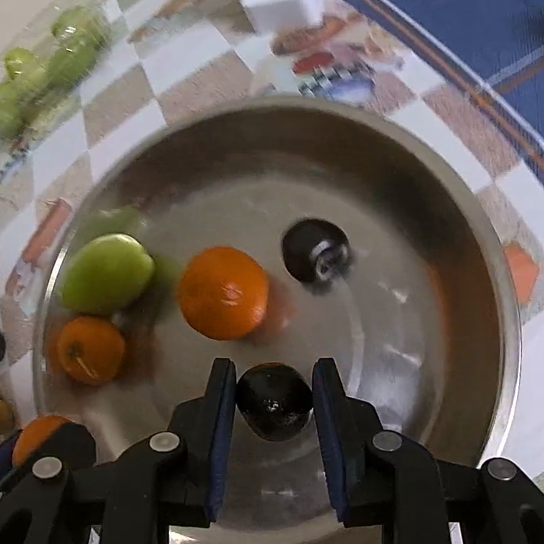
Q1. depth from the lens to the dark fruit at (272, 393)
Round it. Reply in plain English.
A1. The camera's distance to the dark fruit at (272, 393) comes out to 12 centimetres.

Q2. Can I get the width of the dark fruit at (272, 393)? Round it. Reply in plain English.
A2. From the image, the width of the dark fruit at (272, 393) is estimated at 2 centimetres.

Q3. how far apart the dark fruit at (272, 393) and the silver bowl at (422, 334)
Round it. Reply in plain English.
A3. Straight-line distance, the dark fruit at (272, 393) to the silver bowl at (422, 334): 7 centimetres.

